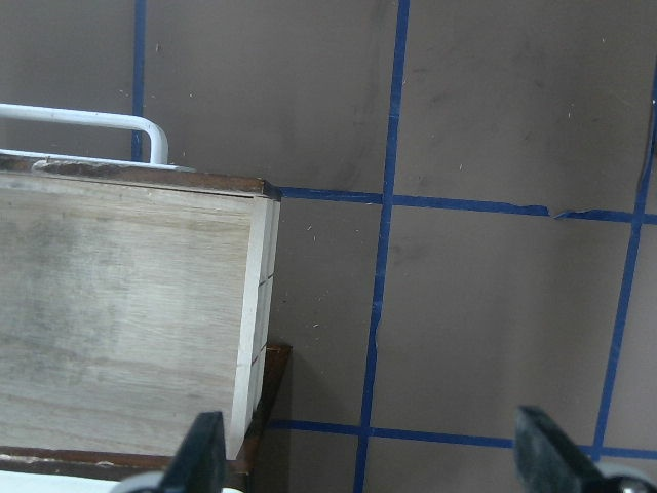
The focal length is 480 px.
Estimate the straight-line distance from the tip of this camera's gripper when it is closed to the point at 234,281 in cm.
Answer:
20.9

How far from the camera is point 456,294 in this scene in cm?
47.0

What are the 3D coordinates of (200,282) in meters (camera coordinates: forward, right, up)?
(0.351, -0.095, -0.026)

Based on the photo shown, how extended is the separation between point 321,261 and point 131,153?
0.212 m

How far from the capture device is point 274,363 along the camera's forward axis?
0.445m

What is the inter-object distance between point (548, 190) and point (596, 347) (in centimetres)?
16.5

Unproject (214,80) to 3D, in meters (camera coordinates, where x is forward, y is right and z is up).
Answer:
(0.449, -0.109, 0.158)

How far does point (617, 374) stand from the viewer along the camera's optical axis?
0.476m

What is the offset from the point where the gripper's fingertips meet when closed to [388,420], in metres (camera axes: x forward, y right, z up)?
(0.331, 0.048, -0.120)

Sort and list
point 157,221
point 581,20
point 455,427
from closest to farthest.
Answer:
point 157,221, point 581,20, point 455,427

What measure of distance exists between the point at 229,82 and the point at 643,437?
1.784ft

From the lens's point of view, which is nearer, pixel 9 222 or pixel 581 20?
pixel 9 222

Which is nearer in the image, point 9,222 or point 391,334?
point 9,222

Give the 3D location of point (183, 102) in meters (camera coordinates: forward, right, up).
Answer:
(0.453, -0.139, 0.139)

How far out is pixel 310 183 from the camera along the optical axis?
1.508 ft

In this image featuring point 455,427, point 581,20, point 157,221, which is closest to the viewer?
point 157,221

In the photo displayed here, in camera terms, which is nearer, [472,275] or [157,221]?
[157,221]

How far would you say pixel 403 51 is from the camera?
438mm

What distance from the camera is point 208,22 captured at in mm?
441

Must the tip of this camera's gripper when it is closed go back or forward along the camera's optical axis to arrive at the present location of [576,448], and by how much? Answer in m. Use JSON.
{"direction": "back", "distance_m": 0.043}

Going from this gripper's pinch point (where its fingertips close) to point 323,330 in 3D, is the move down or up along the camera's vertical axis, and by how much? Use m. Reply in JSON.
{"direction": "down", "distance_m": 0.025}

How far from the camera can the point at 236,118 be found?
0.453 metres

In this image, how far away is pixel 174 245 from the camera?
0.351 meters

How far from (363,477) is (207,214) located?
0.332m

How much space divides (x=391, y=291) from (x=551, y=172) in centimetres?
18.9

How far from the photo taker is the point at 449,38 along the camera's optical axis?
43.5 centimetres

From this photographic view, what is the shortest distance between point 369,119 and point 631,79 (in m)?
0.243
